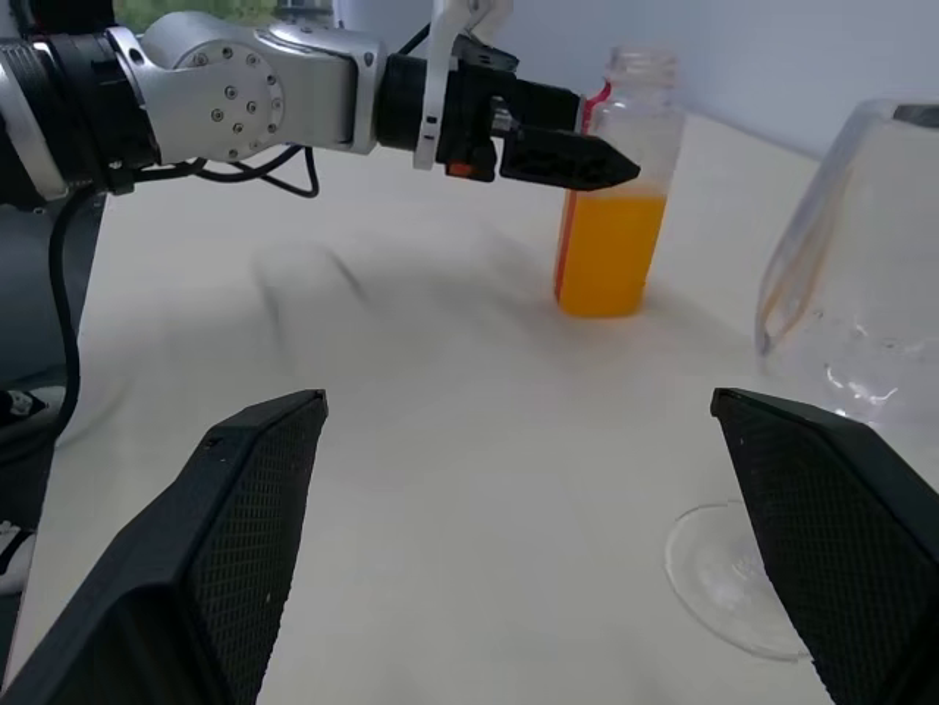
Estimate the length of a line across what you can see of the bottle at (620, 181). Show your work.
Actual size ≈ 15.6 cm
Edges: (593, 316), (648, 50)
Apparent size = √((648 − 593)² + (316 − 50)²) = 272 px
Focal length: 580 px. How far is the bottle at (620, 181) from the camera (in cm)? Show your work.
Distance = focal length × actual size / apparent size = 580 × 15.6 / 272 = 33.3 cm
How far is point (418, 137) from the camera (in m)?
0.315
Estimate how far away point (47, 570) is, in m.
0.221
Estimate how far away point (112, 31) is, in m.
0.263
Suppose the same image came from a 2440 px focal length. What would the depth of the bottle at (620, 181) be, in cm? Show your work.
Distance = focal length × actual size / apparent size = 2440 × 15.6 / 272 = 139.9 cm
